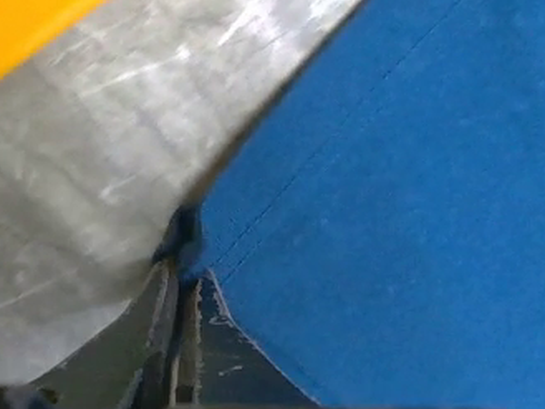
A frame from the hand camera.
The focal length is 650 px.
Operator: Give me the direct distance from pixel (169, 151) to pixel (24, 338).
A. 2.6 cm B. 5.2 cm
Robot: B. 5.2 cm
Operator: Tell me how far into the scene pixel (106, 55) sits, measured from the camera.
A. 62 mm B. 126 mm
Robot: B. 126 mm
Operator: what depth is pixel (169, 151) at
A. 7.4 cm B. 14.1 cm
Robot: B. 14.1 cm
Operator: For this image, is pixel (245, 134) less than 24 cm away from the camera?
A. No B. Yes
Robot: B. Yes
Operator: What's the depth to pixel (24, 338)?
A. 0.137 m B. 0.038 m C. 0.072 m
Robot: A. 0.137 m
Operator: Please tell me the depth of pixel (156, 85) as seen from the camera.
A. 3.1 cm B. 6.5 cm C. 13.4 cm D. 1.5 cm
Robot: C. 13.4 cm
